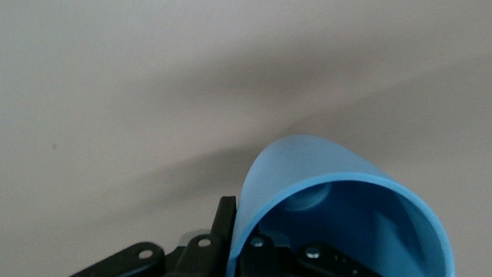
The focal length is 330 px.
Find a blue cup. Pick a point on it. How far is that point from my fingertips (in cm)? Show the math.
Where the fingertips would meet: at (238, 216), depth ≈ 16.4 cm
Blue cup: at (366, 220), depth ≈ 18.1 cm
Forward = object depth - fingertip depth = 18.1 - 16.4 = 1.7 cm
Right of the fingertips ≈ 6.9 cm
Down from the fingertips ≈ 0.9 cm
Total distance = √(forward² + right² + down²) = √(1.7² + 6.9² + 0.9²) = 7.2 cm
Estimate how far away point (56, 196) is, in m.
0.25
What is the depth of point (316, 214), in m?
0.22
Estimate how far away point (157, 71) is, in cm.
22.4
